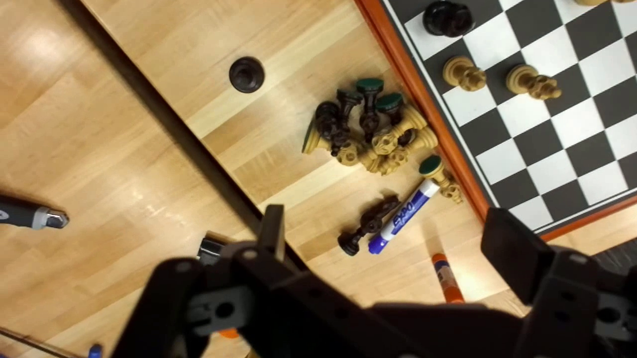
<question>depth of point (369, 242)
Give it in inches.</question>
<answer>Depth: 18.3 in.</answer>
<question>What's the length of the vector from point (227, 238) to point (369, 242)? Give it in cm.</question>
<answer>Straight line: 18.7 cm.</answer>
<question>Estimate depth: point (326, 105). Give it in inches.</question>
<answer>Roughly 15.3 in from the viewpoint.</answer>
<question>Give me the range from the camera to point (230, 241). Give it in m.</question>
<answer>0.486 m.</answer>
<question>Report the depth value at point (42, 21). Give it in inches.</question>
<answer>About 14.8 in from the camera.</answer>
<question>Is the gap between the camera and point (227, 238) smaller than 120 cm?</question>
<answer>Yes.</answer>
